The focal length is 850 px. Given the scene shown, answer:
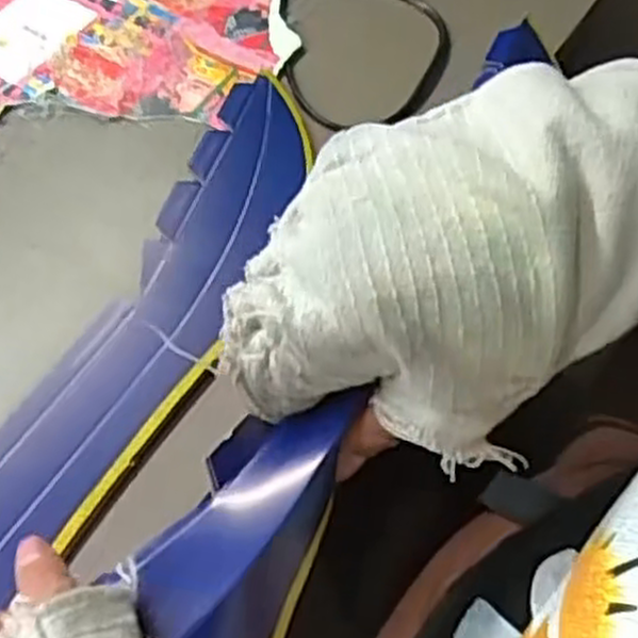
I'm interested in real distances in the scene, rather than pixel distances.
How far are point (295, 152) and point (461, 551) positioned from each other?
0.708 feet

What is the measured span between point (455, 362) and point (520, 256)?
0.038m

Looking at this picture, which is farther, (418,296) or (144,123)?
(144,123)

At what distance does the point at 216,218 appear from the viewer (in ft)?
1.354

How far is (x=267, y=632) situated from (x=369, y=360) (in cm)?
9.0

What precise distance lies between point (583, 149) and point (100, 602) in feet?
0.640

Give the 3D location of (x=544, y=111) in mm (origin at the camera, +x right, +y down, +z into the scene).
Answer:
(72, -67, 274)

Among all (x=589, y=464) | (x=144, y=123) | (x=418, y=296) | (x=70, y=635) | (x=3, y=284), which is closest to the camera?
(x=70, y=635)

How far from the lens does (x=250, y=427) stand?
28.1 centimetres

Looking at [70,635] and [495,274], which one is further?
[495,274]

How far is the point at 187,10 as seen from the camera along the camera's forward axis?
1.627 feet

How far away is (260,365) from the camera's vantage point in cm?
26.8

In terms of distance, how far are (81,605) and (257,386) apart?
8.2 centimetres

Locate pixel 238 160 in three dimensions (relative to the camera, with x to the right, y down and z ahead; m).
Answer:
(-0.041, -0.081, 0.429)

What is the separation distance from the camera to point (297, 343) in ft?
0.854

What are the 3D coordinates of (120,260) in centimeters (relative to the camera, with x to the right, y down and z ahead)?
(-9.6, -2.8, 40.6)

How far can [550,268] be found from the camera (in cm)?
26.0

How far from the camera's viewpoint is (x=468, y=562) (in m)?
0.415

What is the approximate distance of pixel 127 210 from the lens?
42.4 cm

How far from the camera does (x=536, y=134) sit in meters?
0.273

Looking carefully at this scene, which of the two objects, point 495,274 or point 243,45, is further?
point 243,45

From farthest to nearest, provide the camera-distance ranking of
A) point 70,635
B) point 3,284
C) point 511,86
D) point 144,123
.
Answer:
point 144,123 → point 3,284 → point 511,86 → point 70,635

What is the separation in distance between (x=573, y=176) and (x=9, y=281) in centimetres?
27.2
